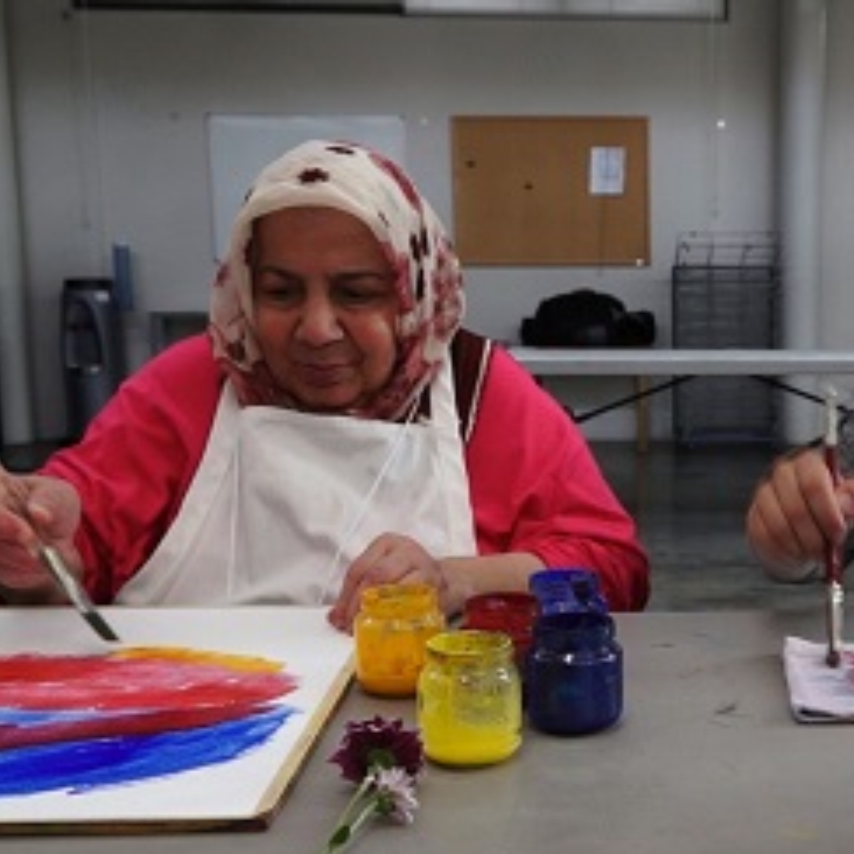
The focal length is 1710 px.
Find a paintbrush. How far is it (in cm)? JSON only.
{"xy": [834, 547], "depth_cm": 117.6}
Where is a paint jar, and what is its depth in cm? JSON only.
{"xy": [470, 698], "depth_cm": 94.1}
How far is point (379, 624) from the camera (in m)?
1.059
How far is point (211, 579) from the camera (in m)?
1.426
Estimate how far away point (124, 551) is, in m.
1.456
